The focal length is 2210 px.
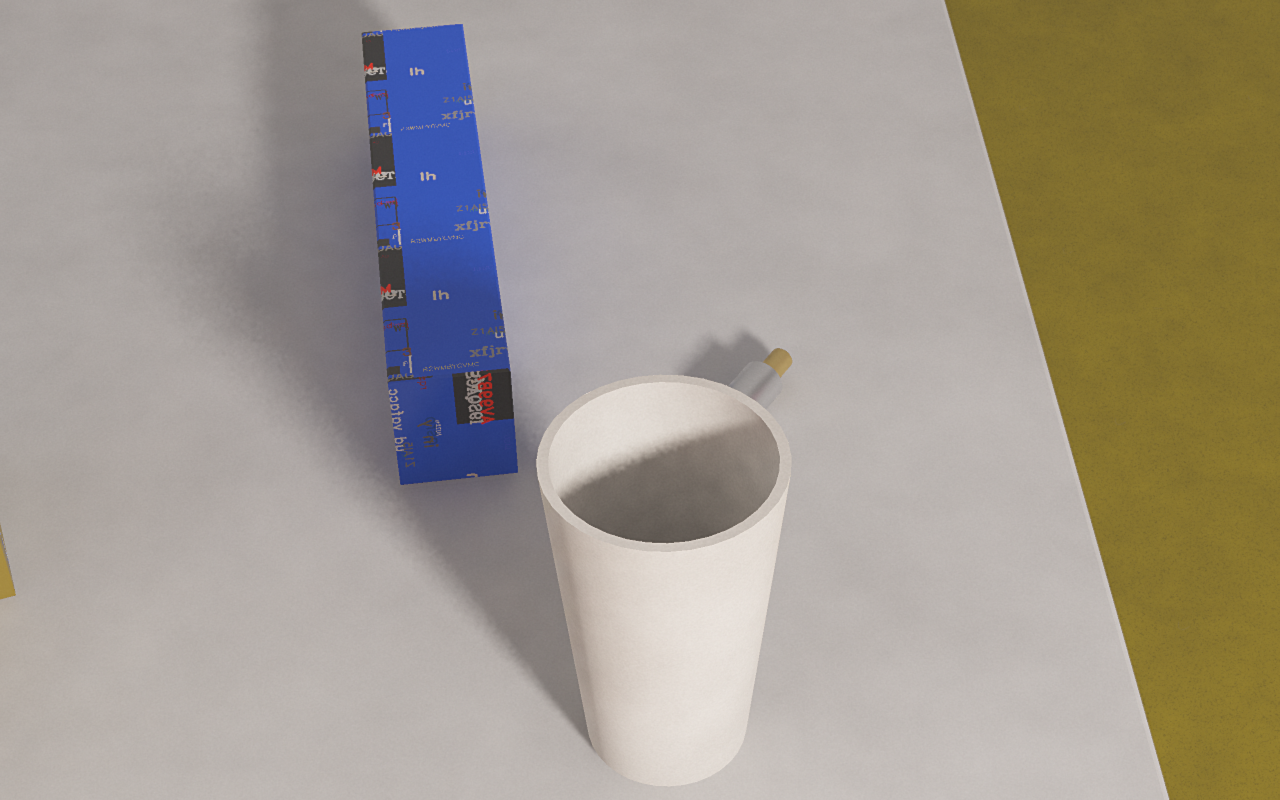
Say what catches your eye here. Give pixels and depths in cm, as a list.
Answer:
- box (436, 260): 73.2 cm

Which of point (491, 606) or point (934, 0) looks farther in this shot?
point (934, 0)

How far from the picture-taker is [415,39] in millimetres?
830

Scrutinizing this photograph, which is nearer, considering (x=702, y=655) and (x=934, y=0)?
(x=702, y=655)

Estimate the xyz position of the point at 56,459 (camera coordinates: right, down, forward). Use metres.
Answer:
(-0.193, 0.020, 0.730)

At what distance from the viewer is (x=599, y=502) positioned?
0.611 metres

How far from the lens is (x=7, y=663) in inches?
26.18

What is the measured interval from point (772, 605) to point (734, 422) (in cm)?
10.2

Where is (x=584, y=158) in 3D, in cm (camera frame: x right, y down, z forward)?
(-2.1, -9.3, 85.0)

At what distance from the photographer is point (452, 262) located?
0.731m

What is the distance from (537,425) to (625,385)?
0.489 feet

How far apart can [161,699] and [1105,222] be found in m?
1.648

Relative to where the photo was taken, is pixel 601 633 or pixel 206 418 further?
pixel 206 418

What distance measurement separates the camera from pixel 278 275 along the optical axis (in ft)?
2.625

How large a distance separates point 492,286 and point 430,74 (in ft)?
0.416

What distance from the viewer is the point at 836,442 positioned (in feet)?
2.397

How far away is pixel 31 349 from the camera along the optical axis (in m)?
0.772

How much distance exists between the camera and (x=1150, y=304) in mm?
2073
